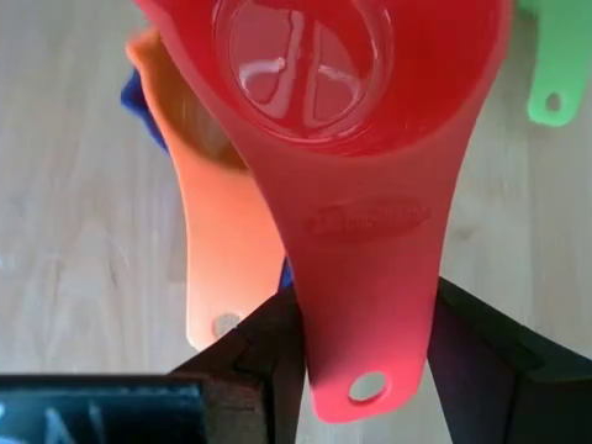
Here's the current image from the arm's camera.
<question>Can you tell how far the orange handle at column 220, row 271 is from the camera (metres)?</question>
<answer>~0.137 metres</answer>
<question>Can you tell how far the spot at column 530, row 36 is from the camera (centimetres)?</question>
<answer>~22.8 centimetres</answer>
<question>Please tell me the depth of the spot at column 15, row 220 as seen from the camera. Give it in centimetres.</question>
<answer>~17.9 centimetres</answer>
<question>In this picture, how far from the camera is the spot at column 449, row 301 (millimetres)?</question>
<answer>~84 millimetres</answer>
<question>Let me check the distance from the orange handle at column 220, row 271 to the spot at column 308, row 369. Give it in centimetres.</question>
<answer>~5.4 centimetres</answer>
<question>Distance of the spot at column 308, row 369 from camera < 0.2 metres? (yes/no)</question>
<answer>yes</answer>
